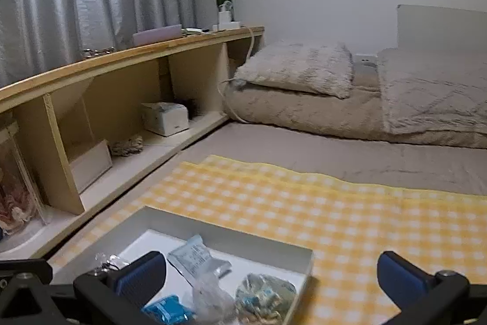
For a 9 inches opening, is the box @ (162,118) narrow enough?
yes
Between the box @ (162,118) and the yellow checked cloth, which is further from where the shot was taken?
the box
